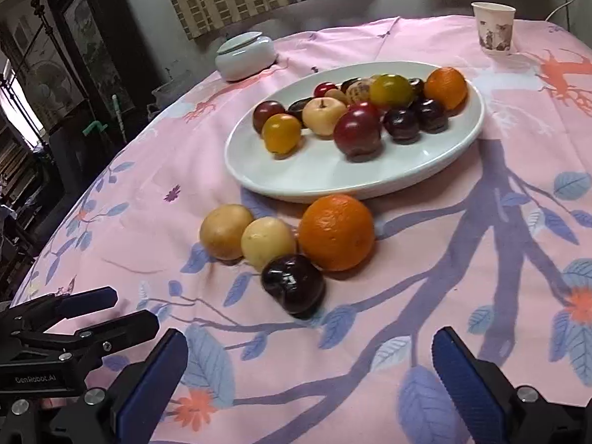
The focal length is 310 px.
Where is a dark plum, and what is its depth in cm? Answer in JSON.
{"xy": [295, 285], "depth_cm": 17.0}
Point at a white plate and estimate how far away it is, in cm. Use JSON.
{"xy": [316, 174], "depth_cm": 25.8}
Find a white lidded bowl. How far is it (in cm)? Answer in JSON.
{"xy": [246, 55], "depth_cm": 53.8}
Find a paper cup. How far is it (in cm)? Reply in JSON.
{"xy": [493, 35], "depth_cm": 32.4}
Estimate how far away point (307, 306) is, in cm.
17.2
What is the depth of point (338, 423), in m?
0.131
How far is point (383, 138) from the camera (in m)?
0.264
